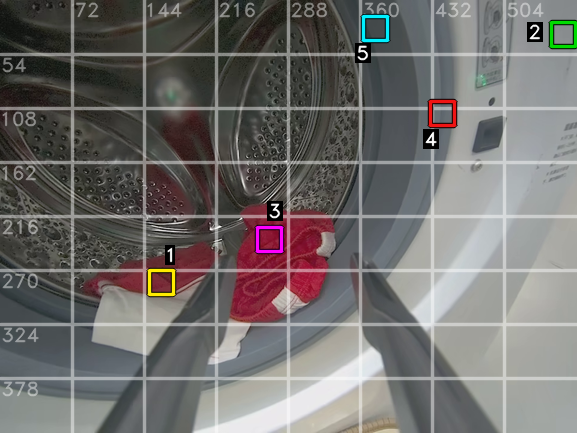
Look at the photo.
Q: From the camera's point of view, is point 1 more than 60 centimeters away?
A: no
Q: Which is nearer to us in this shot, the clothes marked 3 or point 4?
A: point 4
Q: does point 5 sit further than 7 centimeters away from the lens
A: yes
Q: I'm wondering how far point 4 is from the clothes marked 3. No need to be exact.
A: ~18 centimeters
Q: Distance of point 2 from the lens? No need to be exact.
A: ~16 centimeters
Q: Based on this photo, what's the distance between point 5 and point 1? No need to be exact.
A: ~27 centimeters
